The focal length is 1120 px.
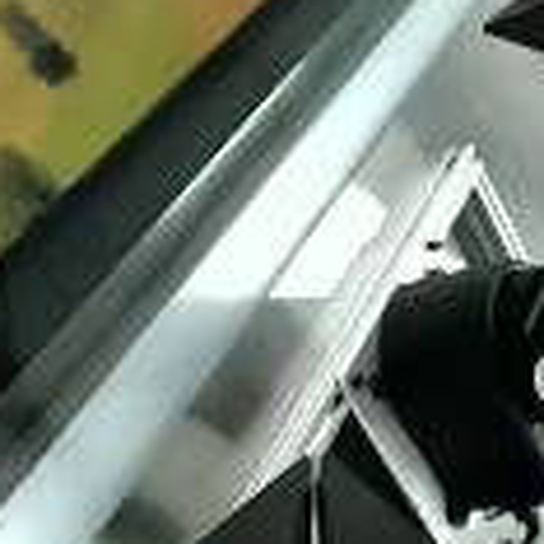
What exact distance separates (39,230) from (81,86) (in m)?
0.076

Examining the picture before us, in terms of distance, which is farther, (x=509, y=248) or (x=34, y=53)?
(x=509, y=248)

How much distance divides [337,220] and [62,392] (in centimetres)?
22.8

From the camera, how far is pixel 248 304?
0.567m

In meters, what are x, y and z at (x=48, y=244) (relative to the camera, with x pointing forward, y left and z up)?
(0.494, 0.098, 0.012)

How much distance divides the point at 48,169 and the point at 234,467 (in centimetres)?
16.7

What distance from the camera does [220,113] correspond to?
60.1 cm

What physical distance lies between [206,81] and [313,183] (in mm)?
86

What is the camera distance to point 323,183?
64.0 centimetres

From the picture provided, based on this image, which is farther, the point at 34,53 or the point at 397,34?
the point at 397,34

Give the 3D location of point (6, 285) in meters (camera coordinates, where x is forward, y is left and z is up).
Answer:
(0.471, 0.111, -0.006)

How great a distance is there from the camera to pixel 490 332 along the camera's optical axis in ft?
1.883

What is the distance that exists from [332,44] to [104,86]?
0.651ft

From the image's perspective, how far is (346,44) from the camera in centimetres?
69.8

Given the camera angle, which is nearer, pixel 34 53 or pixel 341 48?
pixel 34 53

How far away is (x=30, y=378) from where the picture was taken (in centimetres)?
46.8

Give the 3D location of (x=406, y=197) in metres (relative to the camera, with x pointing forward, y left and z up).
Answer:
(0.710, -0.086, 0.047)

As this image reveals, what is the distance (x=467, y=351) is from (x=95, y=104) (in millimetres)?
226

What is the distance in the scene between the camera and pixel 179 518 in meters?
0.506

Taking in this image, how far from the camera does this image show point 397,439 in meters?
0.614

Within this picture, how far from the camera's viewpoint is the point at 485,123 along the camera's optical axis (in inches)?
31.92
